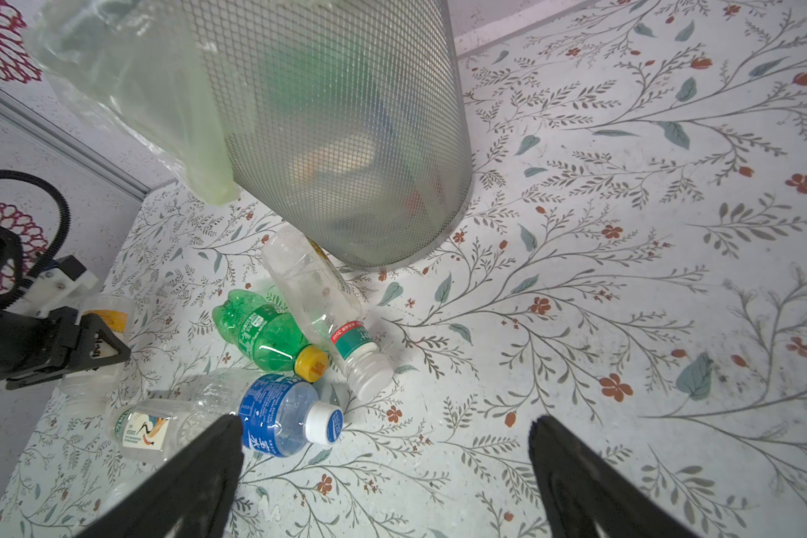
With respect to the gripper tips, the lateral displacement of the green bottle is 0.138 m to the left.
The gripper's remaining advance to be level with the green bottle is 0.195 m.
